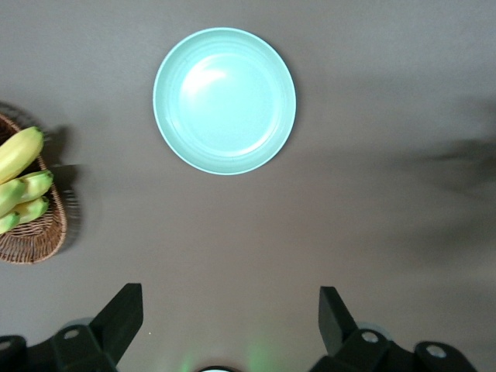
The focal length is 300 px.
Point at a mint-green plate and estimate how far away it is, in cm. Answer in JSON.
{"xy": [225, 97], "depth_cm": 43.0}
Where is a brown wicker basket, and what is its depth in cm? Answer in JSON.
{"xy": [35, 240], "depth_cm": 52.8}
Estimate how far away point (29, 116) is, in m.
0.46
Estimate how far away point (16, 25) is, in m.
0.41
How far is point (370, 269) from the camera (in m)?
0.53
